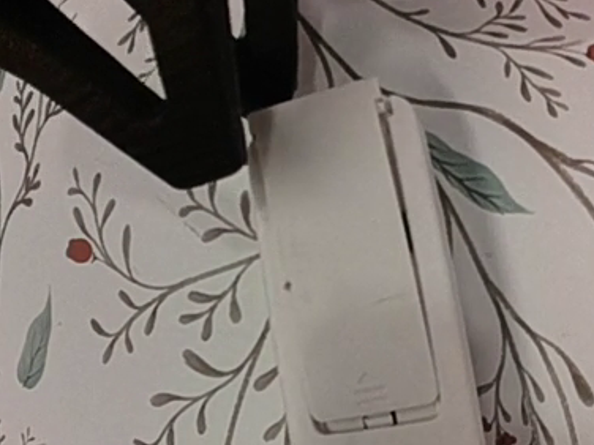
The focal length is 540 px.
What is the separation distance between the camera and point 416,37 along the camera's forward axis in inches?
4.89

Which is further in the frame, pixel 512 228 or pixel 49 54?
pixel 512 228

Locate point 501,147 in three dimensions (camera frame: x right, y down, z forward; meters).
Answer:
(0.044, -0.017, 0.112)

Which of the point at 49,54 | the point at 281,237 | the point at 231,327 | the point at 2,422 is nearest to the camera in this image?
the point at 49,54

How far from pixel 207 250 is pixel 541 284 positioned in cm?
7.8

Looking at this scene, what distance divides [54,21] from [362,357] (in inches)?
3.08

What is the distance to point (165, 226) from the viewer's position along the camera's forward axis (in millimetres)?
139

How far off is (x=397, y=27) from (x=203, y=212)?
0.067 meters

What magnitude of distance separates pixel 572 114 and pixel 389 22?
0.050 metres

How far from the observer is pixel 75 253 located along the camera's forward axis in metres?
0.149

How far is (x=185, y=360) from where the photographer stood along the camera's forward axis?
0.425 feet

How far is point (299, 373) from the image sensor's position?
0.096 metres

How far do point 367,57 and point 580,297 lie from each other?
0.245ft

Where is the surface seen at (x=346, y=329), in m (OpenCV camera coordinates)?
(0.009, 0.019, 0.094)

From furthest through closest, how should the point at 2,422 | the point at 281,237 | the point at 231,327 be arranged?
the point at 2,422, the point at 231,327, the point at 281,237

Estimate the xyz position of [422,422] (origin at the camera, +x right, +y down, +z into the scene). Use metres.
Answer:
(0.021, 0.034, 0.087)

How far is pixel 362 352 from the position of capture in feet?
0.302

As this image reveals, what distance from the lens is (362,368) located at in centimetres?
9.2

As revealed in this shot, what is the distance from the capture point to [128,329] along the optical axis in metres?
0.137

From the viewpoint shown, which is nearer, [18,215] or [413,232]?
[413,232]

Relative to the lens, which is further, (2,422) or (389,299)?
(2,422)

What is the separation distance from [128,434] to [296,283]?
0.072 meters

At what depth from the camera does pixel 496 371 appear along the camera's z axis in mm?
104
